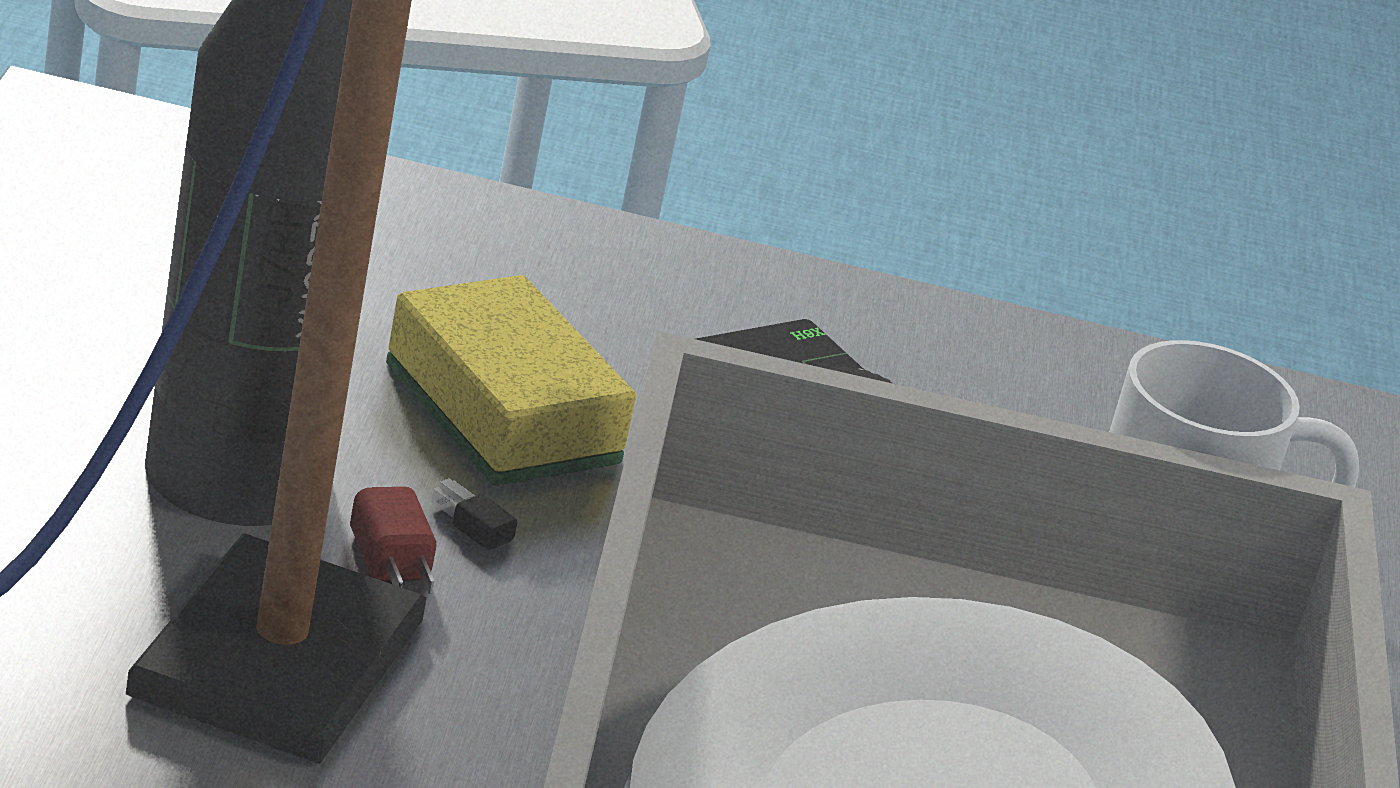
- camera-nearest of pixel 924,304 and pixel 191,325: pixel 191,325
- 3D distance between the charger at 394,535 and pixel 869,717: 0.21 m
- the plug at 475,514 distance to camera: 1.42 m
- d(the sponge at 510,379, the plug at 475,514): 0.07 m
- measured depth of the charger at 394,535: 1.38 m
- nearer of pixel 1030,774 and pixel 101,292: pixel 1030,774
